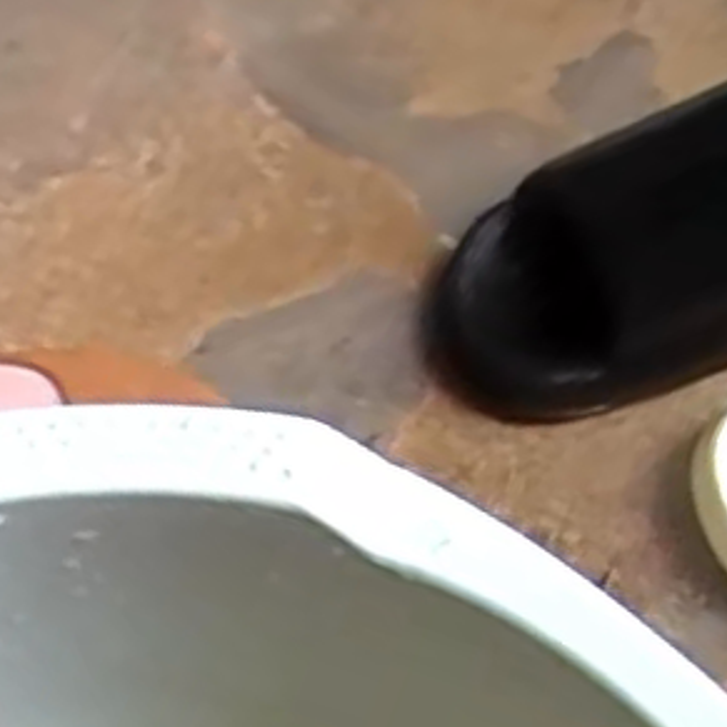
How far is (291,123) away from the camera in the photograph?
2.073 feet

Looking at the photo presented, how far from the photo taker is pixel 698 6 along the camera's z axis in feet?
2.197

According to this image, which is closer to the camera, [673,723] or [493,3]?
[673,723]

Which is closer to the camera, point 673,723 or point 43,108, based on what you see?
point 673,723

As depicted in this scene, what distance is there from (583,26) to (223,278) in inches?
8.58

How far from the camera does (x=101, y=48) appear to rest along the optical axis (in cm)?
67.4

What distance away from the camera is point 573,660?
1.065 ft

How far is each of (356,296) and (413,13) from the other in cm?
16.8

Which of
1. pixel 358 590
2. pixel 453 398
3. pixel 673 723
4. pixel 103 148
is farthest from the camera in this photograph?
pixel 103 148

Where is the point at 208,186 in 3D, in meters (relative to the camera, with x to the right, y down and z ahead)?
(-0.065, -0.074, 0.612)

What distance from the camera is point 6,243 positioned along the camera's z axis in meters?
0.594

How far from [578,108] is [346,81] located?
0.339 feet

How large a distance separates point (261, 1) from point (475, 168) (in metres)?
0.148

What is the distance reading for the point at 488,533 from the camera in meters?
0.344

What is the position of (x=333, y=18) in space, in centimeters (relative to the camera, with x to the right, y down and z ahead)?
(-1.4, -15.6, 66.5)

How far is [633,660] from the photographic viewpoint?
12.65 inches

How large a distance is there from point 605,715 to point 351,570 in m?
0.068

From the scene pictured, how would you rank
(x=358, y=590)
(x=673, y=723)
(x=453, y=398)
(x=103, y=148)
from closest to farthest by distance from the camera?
(x=673, y=723) → (x=358, y=590) → (x=453, y=398) → (x=103, y=148)

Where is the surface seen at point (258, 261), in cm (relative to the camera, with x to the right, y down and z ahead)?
(-4.2, -4.1, 58.6)

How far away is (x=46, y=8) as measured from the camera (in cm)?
69.1

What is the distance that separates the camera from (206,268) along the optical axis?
0.585 meters

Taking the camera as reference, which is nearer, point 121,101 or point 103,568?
point 103,568

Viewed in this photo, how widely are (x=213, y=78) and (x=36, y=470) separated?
34.9cm
